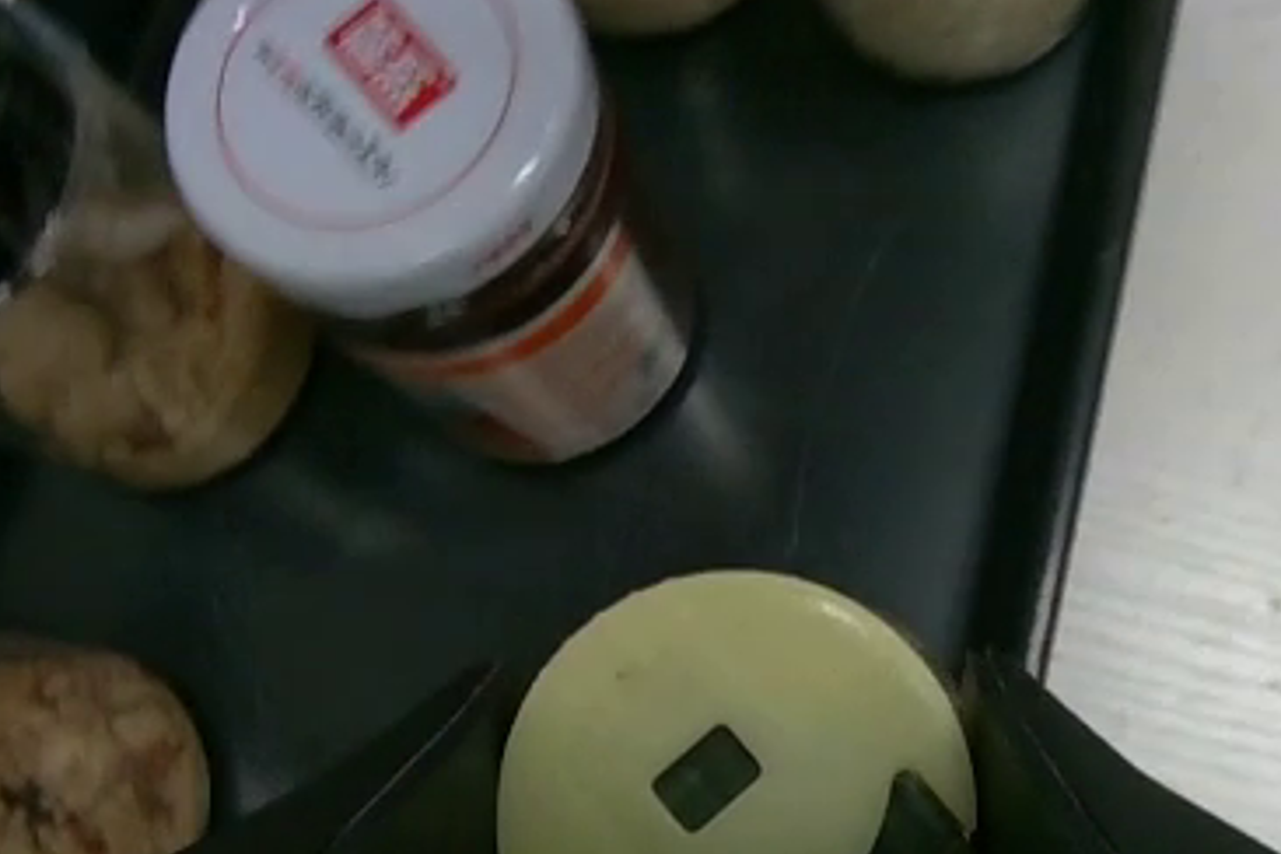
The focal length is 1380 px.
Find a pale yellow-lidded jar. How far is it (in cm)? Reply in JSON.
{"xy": [719, 796], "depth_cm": 12.8}
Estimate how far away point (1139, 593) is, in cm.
25.8
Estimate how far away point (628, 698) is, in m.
0.131
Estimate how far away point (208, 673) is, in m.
0.275
